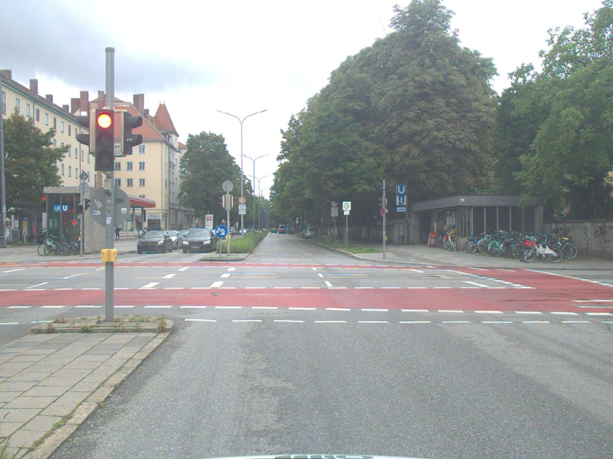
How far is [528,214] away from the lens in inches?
1453

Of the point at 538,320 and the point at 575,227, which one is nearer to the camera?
the point at 538,320

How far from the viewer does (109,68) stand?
908 cm

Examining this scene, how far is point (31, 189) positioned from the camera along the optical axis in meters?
49.7

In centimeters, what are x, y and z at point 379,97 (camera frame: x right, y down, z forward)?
(619, -1070, 5273)

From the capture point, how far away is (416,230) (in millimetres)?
47385

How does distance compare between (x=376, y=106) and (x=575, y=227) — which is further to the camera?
(x=376, y=106)

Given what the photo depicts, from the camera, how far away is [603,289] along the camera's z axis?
15.4 metres

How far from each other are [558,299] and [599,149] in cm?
1699

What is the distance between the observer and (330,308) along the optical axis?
38.5 feet

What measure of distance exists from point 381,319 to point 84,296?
23.2 feet

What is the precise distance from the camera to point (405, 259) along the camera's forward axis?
30043 mm

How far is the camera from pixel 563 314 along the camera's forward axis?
11.1 m

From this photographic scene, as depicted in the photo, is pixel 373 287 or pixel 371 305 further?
pixel 373 287

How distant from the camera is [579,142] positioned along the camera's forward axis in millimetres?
28148

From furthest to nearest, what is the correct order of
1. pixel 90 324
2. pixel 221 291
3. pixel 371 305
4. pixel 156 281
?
pixel 156 281
pixel 221 291
pixel 371 305
pixel 90 324

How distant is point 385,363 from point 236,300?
6299 mm

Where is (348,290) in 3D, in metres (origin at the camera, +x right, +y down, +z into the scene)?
(1.02, 1.41, 14.86)

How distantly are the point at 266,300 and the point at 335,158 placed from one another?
35333 mm

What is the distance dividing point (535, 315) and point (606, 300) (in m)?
3.31

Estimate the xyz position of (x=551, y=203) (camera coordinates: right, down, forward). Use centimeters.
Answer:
(1412, -144, 3610)

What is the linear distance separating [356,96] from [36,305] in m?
42.3

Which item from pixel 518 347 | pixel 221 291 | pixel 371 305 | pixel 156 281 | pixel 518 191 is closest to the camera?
pixel 518 347
